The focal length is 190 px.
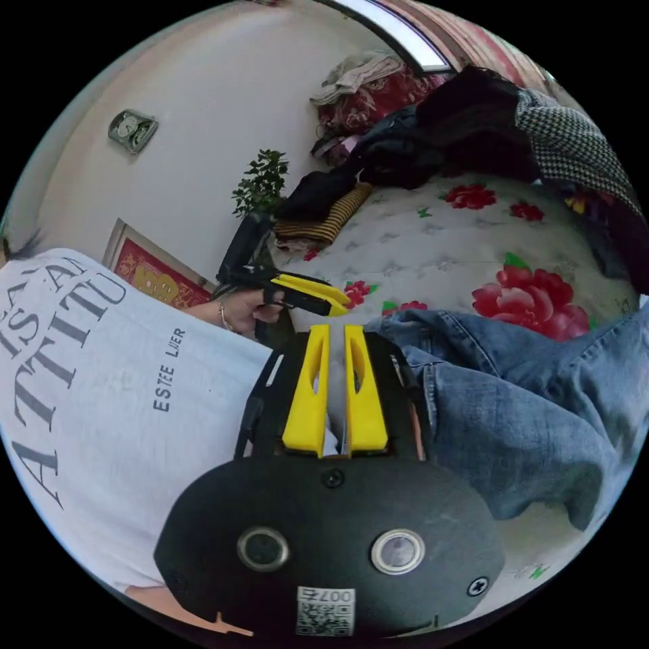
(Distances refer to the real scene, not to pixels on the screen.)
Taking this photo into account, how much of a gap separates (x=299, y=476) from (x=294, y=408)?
0.03 metres

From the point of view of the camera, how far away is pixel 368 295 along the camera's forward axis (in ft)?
1.64

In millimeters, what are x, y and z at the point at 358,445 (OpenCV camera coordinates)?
(12, 39, 57)

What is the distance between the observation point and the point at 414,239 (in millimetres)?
481

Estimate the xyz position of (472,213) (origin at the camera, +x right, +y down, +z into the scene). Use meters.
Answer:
(0.436, -0.337, 0.386)

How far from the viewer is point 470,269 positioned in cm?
34.0

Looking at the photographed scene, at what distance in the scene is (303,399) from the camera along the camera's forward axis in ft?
0.24

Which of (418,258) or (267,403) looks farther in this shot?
(418,258)

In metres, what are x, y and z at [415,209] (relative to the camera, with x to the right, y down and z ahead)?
(0.321, -0.414, 0.531)

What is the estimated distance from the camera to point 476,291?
12.35 inches

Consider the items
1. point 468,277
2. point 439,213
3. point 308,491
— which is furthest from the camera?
point 439,213

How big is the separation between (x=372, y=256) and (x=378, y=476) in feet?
1.96

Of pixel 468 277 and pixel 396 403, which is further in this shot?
pixel 468 277

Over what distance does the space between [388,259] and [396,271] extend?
0.192 feet

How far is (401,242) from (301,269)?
42.5cm

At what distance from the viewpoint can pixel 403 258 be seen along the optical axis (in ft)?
1.56

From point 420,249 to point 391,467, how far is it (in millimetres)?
543

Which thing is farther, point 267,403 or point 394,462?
point 267,403

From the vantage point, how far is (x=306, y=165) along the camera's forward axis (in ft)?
3.94

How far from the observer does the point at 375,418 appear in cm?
6.4

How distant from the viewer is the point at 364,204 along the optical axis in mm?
728

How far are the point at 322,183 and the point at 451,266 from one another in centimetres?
60.3

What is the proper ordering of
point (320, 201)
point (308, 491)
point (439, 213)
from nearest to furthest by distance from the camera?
1. point (308, 491)
2. point (439, 213)
3. point (320, 201)
